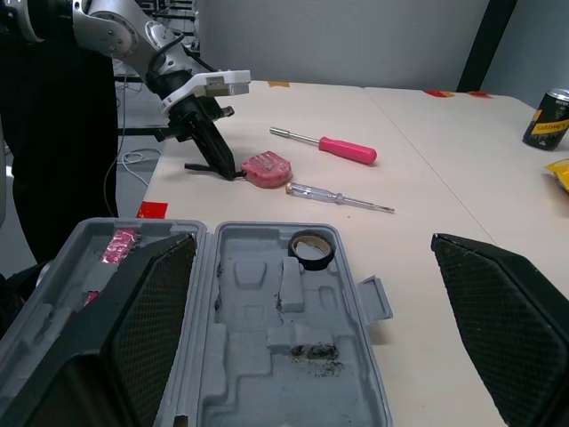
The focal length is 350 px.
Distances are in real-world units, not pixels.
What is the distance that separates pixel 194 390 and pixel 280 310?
86 mm

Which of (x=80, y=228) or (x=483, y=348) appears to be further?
(x=80, y=228)

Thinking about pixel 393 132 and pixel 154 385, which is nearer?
pixel 154 385

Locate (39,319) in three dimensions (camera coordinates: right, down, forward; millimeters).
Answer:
(-171, 75, 242)

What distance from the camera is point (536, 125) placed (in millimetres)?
565

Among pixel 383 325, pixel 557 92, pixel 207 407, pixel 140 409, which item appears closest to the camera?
pixel 140 409

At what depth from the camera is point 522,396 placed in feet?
0.213

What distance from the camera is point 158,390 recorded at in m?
0.071

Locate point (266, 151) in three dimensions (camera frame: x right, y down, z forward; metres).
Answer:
(-0.023, -0.090, 0.498)

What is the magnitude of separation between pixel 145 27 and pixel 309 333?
1.193 ft

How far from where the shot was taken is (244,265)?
0.309 meters

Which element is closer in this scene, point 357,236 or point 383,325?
point 383,325

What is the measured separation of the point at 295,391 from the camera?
220 millimetres

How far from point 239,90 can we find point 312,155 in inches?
5.77

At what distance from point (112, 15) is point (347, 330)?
0.385 meters

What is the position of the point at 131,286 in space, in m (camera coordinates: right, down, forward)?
(-0.029, 0.014, 0.067)

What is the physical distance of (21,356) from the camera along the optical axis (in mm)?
220

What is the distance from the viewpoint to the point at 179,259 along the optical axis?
0.288 ft

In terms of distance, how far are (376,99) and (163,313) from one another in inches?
29.14

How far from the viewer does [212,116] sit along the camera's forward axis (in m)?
0.417

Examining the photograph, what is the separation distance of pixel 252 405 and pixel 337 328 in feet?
0.270

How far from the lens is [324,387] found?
0.731 feet

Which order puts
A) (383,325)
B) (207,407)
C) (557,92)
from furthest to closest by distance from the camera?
(557,92)
(383,325)
(207,407)
